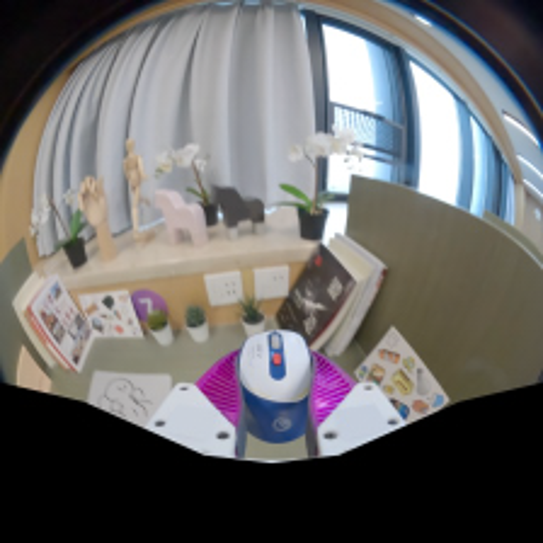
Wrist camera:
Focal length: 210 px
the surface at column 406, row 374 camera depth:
298 millimeters.
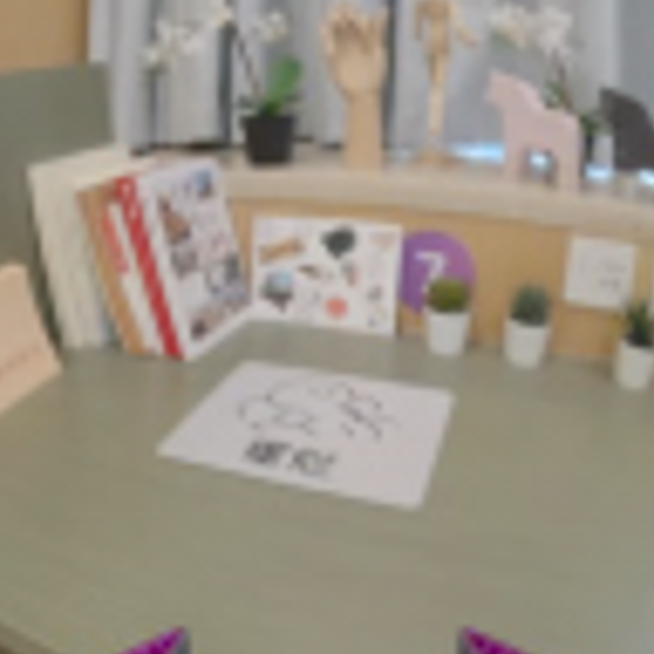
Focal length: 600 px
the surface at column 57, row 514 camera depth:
469 millimeters.
